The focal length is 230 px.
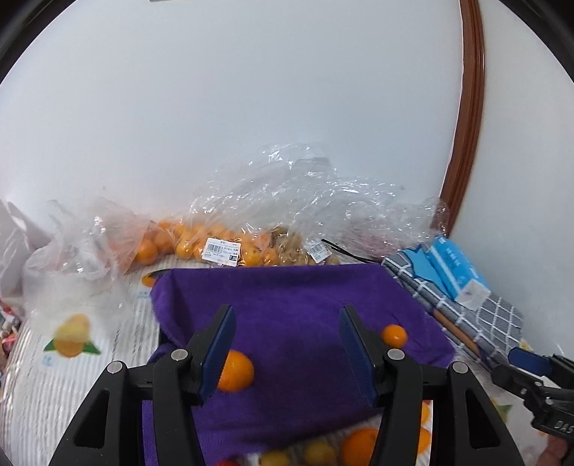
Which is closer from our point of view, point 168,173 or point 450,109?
point 168,173

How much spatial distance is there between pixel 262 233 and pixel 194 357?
317mm

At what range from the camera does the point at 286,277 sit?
314 millimetres

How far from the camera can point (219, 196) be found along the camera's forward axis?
0.386 metres

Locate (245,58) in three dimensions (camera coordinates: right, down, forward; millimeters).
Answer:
(-72, -308, 312)

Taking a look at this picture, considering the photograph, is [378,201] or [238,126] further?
[378,201]

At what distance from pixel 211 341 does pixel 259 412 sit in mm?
139

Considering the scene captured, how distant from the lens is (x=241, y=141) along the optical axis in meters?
0.383

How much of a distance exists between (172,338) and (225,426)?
96 millimetres

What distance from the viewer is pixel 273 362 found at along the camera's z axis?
21.0 cm

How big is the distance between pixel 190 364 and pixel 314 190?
1.310 feet

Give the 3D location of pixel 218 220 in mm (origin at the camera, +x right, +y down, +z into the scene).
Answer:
(-114, -22, 371)

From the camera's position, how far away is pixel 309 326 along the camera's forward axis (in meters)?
0.266

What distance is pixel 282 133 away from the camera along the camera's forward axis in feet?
1.313

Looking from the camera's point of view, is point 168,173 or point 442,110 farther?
point 442,110

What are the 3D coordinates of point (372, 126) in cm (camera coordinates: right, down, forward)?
(18.5, -23.9, 44.4)

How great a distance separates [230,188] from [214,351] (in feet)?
1.136

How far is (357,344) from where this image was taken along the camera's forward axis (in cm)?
7.9

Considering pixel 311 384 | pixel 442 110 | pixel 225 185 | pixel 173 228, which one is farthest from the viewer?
pixel 442 110

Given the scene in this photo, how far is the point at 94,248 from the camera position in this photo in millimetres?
182

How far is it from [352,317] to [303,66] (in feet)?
1.415

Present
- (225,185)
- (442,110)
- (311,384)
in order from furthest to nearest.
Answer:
(442,110)
(225,185)
(311,384)

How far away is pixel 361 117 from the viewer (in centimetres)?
42.9
